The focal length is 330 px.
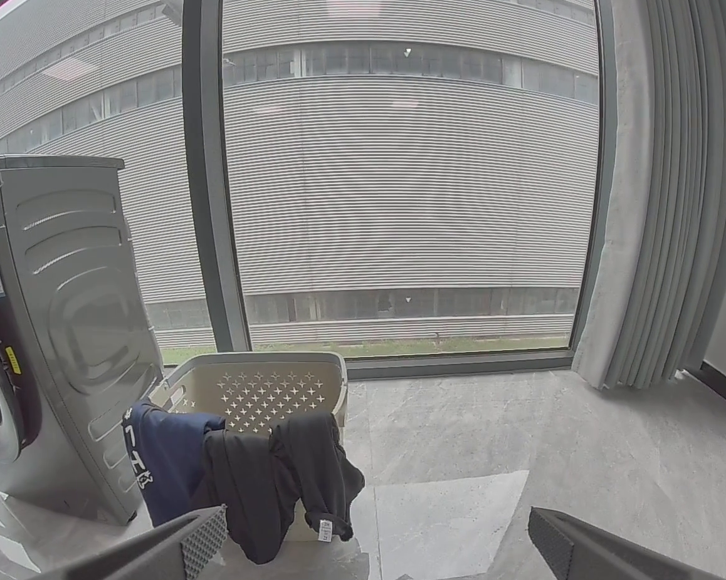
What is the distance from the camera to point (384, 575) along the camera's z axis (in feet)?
1.603

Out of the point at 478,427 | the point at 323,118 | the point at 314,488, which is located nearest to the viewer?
the point at 314,488

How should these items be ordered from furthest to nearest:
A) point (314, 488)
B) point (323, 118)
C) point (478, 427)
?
point (323, 118), point (478, 427), point (314, 488)

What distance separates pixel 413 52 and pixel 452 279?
84.6 centimetres

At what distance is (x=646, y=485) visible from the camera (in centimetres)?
60.7

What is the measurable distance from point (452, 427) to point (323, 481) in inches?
24.74

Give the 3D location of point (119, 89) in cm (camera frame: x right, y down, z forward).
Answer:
(-89.2, -78.7, 97.0)

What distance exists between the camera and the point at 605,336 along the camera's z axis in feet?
3.354

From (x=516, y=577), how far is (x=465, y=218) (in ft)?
3.663

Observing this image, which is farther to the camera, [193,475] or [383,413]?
[383,413]

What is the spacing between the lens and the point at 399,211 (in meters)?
1.179

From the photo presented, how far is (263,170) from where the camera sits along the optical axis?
3.665 ft

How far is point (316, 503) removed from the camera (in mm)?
424

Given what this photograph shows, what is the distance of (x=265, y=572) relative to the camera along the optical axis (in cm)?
49.1

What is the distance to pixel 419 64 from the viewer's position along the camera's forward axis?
3.418 ft

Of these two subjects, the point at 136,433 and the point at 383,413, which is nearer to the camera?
the point at 136,433

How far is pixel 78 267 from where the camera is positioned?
0.564 m

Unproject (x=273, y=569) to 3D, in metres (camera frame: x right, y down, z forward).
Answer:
(-0.190, 0.559, 0.499)

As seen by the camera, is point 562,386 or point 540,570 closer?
point 540,570

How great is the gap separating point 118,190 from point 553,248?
148.5 cm

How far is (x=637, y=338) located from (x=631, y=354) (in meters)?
0.068

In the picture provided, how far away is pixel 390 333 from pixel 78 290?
1045mm

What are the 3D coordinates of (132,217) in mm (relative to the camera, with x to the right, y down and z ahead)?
(-874, -306, 1105)
